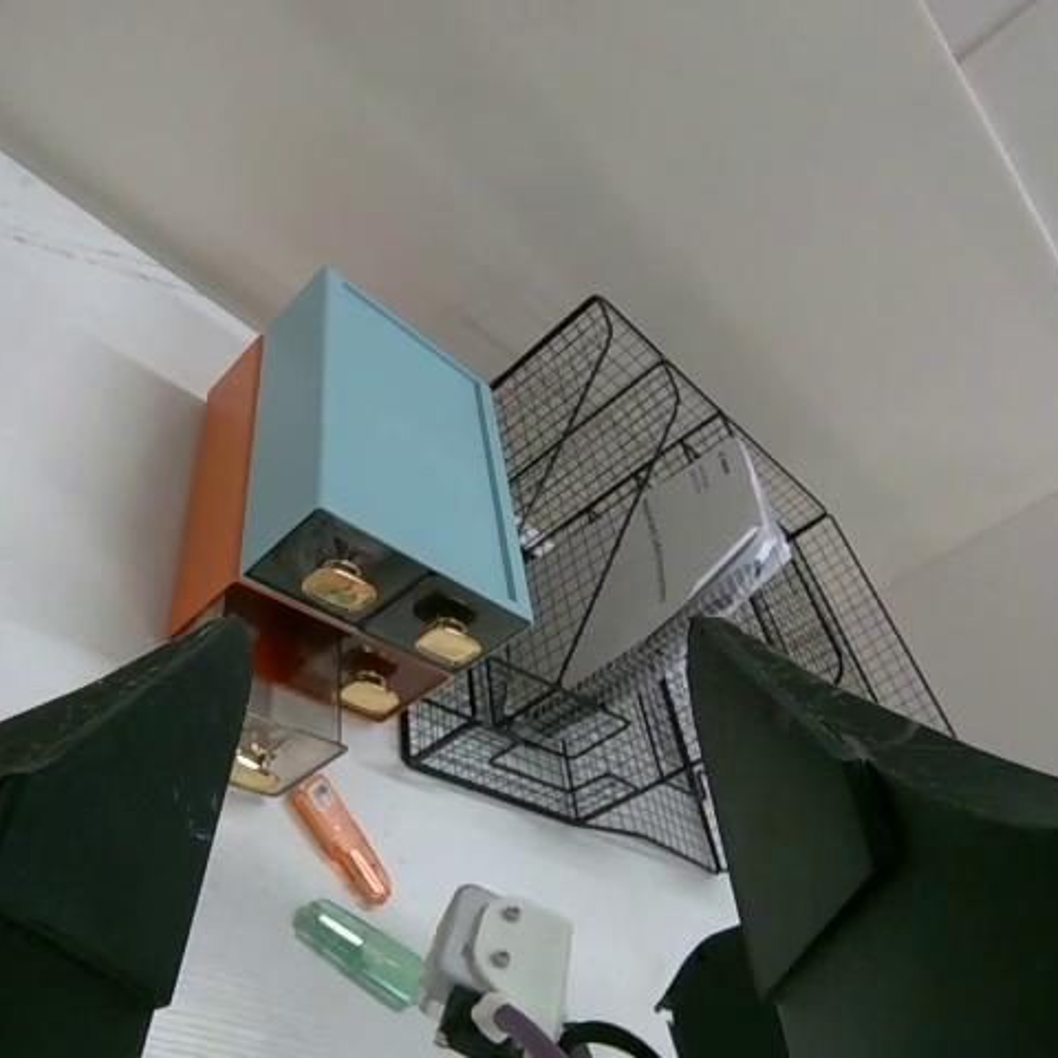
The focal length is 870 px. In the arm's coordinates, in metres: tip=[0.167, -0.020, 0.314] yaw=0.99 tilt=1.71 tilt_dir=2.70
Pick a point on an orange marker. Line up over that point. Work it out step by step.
Orange marker: pixel (320, 805)
Where the gripper would land: left of the image
Offset right in the image ≈ 0.164 m
Offset up in the image ≈ 0.183 m
Image right, in the arm's axes = (cos(yaw), sin(yaw)) = (cos(0.99), sin(0.99)) = (0.549, 0.836)
Image up, in the arm's axes = (-sin(yaw), cos(yaw)) = (-0.836, 0.549)
Move = offset right × image right + offset up × image up = 0.164 × (0.549, 0.836) + 0.183 × (-0.836, 0.549) = (-0.063, 0.238) m
Target = tip + move = (0.167, -0.020) + (-0.063, 0.238) = (0.104, 0.218) m
Distance to move = √((-0.063)² + 0.238²) = 0.246 m
Lined up before moving (within 0.02 m)? 0.246 ≥ 0.02, so no
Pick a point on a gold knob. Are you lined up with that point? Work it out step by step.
Gold knob: pixel (340, 585)
Where the gripper would land: left of the image
Offset right in the image ≈ 0.087 m
Offset up in the image ≈ 0.233 m
Image right, in the arm's axes = (cos(yaw), sin(yaw)) = (cos(0.99), sin(0.99)) = (0.549, 0.836)
Image up, in the arm's axes = (-sin(yaw), cos(yaw)) = (-0.836, 0.549)
Move = offset right × image right + offset up × image up = 0.087 × (0.549, 0.836) + 0.233 × (-0.836, 0.549) = (-0.147, 0.201) m
Target = tip + move = (0.167, -0.020) + (-0.147, 0.201) = (0.020, 0.181) m
Distance to move = √((-0.147)² + 0.201²) = 0.249 m
Lined up (within 0.02 m)? 0.249 ≥ 0.02, so no
